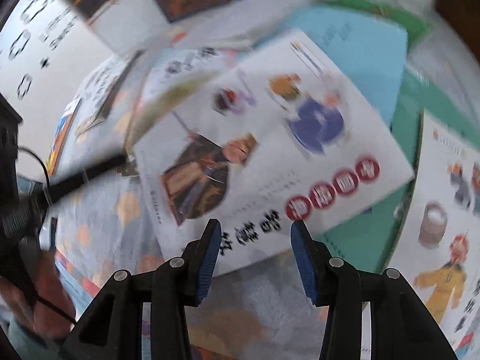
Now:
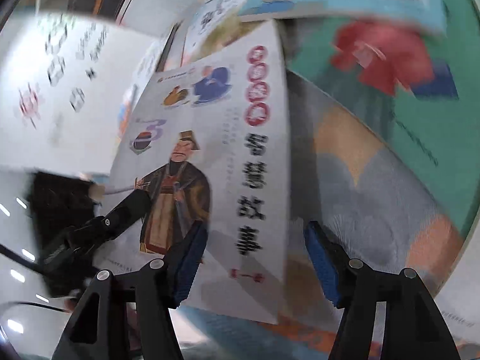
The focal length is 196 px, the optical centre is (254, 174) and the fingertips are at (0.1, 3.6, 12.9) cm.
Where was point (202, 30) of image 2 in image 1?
[164, 79]
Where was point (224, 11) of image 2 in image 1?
[192, 69]
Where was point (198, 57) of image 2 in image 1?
[154, 109]
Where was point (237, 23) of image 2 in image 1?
[204, 92]
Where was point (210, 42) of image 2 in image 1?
[169, 98]
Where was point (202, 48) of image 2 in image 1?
[160, 101]
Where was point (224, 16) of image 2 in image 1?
[191, 76]
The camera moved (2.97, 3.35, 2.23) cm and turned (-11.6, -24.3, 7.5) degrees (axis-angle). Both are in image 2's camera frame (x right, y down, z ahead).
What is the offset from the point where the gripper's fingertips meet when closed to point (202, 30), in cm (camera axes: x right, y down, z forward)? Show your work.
Match in image 1: (164, 79)
Lens distortion: too large to triangulate
Depth by eye: about 21.7 cm
Right of the camera: about -7.5 cm
Down from the camera: about -20.6 cm
From the fingertips = (right, down, depth) - fingertips = (-7.5, -20.6, 21.7) - (0.1, 3.6, 12.9) = (-7.6, -24.2, 8.8) cm
Would the fingertips close on that exact spot? no
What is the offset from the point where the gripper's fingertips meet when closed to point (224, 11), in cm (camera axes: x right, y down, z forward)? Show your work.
Match in image 1: (192, 69)
Lens distortion: too large to triangulate
Depth by eye: about 18.2 cm
Right of the camera: about -3.8 cm
Down from the camera: about -20.7 cm
From the fingertips = (right, down, depth) - fingertips = (-3.8, -20.7, 18.2) - (0.1, 3.6, 12.9) = (-3.9, -24.3, 5.3) cm
Would the fingertips close on that exact spot? no
